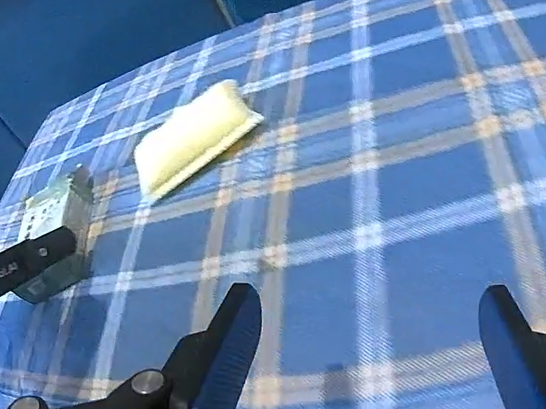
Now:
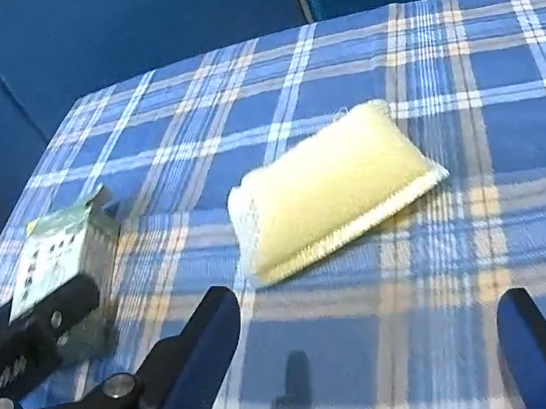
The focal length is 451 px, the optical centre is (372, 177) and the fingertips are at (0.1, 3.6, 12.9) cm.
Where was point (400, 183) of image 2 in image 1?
[230, 130]
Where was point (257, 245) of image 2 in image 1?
[146, 176]
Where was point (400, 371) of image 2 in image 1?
[219, 238]
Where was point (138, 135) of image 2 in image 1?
[92, 128]
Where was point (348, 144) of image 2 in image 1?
[203, 108]
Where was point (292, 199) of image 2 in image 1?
[168, 145]
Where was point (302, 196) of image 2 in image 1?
[174, 142]
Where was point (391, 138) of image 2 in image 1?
[230, 102]
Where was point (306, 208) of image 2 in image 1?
[175, 149]
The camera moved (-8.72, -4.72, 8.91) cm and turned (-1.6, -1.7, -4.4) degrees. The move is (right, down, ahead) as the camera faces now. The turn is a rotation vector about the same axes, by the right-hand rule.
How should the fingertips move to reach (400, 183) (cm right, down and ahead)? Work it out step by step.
Match in image 1: (230, 130)
Lens distortion: small
Without the rotation = (230, 130) rotated by (1.6, 1.7, 4.4) degrees = (249, 107)
Disparity in x = 249 - 400 = -151 px
Pixels from centre = 249 - 372 = -123 px
Depth = (focal length * move right - pixels from centre * move ahead) / disparity = (451 * (-8.72) - (-123) * 8.91) / (-151) = (-3932.72 - (-1095.93)) / (-151) = -2836.79 / (-151) = 18.8 cm
Right of the camera = (x - centre x) * depth / focal length = (400 - 372) * 18.8 / 451 = 1.2 cm
Down from the camera = (y - centre y) * depth / focal length = (183 - 177) * 18.8 / 451 = 0.3 cm
Offset = (right, down, depth) - fingertips = (1.2, 0.3, 18.8) - (0.1, 3.6, 12.9) = (1.1, -3.3, 5.9) cm
Between the fingers? no
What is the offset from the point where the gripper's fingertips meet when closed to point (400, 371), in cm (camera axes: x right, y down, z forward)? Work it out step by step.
Match in image 1: (219, 238)
Lens distortion: too large to triangulate
Depth ~ 14.6 cm
Right of the camera ~ 1.0 cm
Down from the camera ~ 6.7 cm
Offset = (right, down, depth) - fingertips = (1.0, 6.7, 14.6) - (0.1, 3.6, 12.9) = (0.9, 3.1, 1.7) cm
Between the fingers? no
